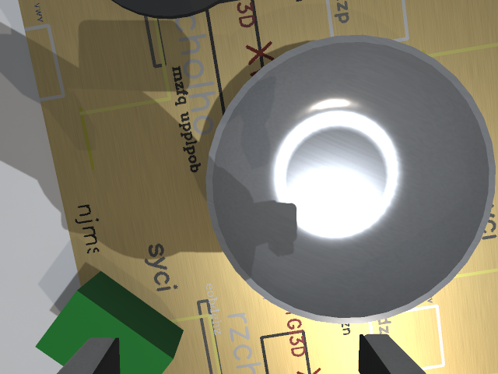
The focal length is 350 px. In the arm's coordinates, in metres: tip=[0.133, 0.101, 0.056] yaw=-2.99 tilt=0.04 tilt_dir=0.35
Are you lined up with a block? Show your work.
Block: at (113, 319)
Where the gripper would land: (243, 263)
Error right in the image ≈ -0.062 m
Error up in the image ≈ -0.020 m
Image right, in the arm's axes = (cos(yaw), sin(yaw)) = (cos(-2.99), sin(-2.99)) = (-0.989, -0.151)
Image up, in the arm's axes = (-sin(yaw), cos(yaw)) = (0.151, -0.989)
Move = error right × image right + error up × image up = -0.062 × (-0.989, -0.151) + (-0.020) × (0.151, -0.989) = (0.058, 0.029) m
Goal = tip + move = (0.133, 0.101) + (0.058, 0.029) = (0.191, 0.130) m
Distance to move = √(0.058² + 0.029²) = 0.065 m
Lined up (within 0.02 m)? 0.065 ≥ 0.02, so no
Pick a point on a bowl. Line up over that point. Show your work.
Bowl: at (350, 179)
Where the gripper would land: (243, 263)
Error right in the image ≈ 0.056 m
Error up in the image ≈ 0.047 m
Image right, in the arm's axes = (cos(yaw), sin(yaw)) = (cos(-2.99), sin(-2.99)) = (-0.989, -0.151)
Image up, in the arm's axes = (-sin(yaw), cos(yaw)) = (0.151, -0.989)
Move = error right × image right + error up × image up = 0.056 × (-0.989, -0.151) + 0.047 × (0.151, -0.989) = (-0.048, -0.055) m
Goal = tip + move = (0.133, 0.101) + (-0.048, -0.055) = (0.085, 0.046) m
Distance to move = √((-0.048)² + (-0.055)²) = 0.073 m
Lined up already (within 0.02 m)? 0.073 ≥ 0.02, so no
